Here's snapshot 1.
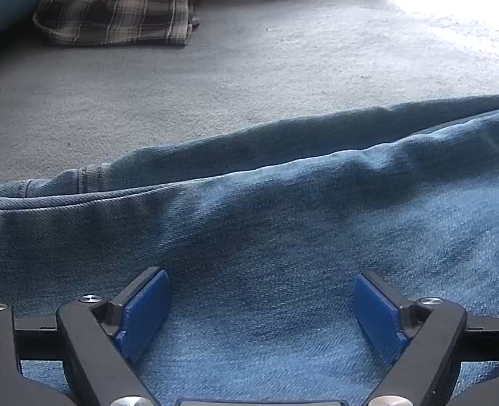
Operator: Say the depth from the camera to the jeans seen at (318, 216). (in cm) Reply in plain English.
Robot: The depth is 17.9 cm.
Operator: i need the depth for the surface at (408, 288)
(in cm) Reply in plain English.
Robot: The surface at (408, 288) sits about 15.3 cm away.
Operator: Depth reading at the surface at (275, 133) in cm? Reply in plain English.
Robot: Looks like 21.7 cm.
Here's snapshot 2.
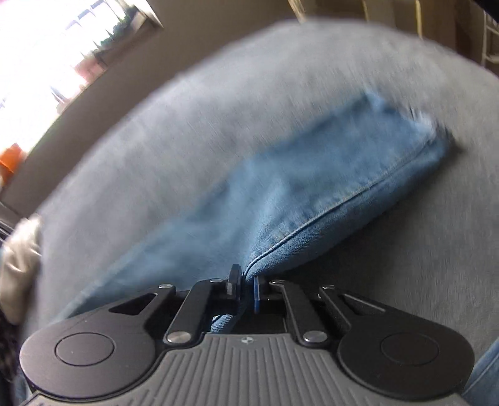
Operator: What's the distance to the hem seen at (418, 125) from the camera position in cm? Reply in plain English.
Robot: 17.9 cm or so.
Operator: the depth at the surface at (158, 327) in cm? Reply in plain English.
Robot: Somewhere near 6.7 cm.
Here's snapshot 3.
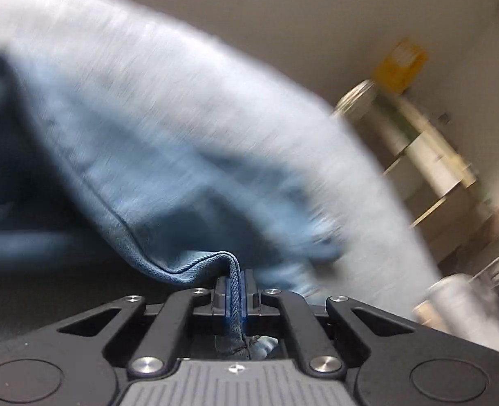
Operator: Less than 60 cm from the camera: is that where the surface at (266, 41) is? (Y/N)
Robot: N
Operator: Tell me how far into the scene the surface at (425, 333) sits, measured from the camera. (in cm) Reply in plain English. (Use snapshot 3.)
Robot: The surface at (425, 333) sits about 6.2 cm away.
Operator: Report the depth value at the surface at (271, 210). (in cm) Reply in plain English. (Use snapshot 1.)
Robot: 17.7 cm, roughly.
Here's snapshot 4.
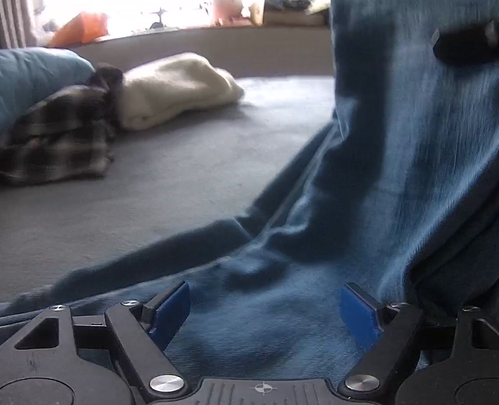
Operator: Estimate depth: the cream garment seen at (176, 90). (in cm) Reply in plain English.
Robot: 52.2 cm, roughly.
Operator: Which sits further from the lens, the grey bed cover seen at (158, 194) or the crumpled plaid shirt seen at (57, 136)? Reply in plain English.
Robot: The crumpled plaid shirt is further away.
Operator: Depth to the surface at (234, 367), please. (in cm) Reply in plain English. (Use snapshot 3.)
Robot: I'd estimate 5.7 cm.
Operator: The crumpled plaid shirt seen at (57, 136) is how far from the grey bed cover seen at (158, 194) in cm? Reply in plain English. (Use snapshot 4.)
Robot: Best guess: 21.6 cm.
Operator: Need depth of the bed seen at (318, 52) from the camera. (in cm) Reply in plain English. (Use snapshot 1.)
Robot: About 35.1 cm from the camera.
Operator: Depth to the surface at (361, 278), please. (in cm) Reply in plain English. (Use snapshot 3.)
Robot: 29.8 cm or so.
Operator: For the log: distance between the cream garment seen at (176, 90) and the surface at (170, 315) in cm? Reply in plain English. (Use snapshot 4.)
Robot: Looks like 48.0 cm.
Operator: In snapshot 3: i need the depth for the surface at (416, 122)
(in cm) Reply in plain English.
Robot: 103.7 cm or so.
